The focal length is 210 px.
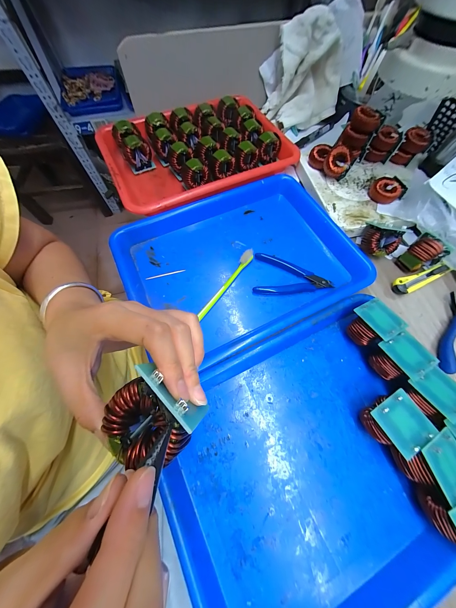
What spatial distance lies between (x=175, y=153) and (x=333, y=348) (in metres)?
0.42

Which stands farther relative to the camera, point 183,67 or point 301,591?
point 183,67

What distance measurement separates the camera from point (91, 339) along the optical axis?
0.408ft

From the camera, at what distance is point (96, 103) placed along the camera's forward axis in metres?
0.94

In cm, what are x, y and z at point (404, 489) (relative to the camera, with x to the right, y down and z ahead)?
(18.7, 19.6, 21.8)

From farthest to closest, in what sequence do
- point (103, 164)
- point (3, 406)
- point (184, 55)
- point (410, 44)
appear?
1. point (103, 164)
2. point (184, 55)
3. point (410, 44)
4. point (3, 406)

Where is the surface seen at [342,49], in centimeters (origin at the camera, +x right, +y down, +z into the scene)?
(22.6, -50.2, 40.6)

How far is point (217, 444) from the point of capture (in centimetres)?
22.7

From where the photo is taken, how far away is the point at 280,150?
399mm

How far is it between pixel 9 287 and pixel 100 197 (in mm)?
1391

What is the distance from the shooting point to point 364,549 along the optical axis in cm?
19.7

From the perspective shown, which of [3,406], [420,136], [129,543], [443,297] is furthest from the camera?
[420,136]

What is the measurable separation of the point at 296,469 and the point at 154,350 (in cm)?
22.0

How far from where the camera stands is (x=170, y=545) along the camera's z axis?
0.27 m

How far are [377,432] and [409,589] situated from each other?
116 mm

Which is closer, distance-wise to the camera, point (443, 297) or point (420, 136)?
point (443, 297)

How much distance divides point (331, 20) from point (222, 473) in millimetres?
745

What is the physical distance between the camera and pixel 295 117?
45.0 centimetres

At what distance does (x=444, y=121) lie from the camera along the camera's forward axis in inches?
14.62

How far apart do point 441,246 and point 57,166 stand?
65.86 inches

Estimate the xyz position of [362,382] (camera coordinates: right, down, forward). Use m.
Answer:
(0.169, 0.099, 0.257)

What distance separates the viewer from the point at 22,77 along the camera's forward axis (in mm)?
980

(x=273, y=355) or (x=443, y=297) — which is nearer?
(x=273, y=355)
